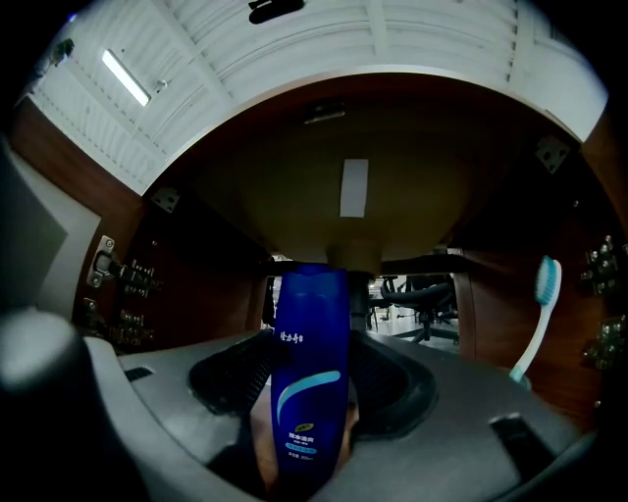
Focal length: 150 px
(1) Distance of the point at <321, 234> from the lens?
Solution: Roughly 7.1 in.
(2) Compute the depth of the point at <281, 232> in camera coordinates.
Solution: Looks like 7.8 in.
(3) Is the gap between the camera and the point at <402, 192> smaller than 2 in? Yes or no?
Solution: no
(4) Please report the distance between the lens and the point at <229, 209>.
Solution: Estimated at 10.6 in.
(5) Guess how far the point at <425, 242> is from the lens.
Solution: Approximately 7.0 in.
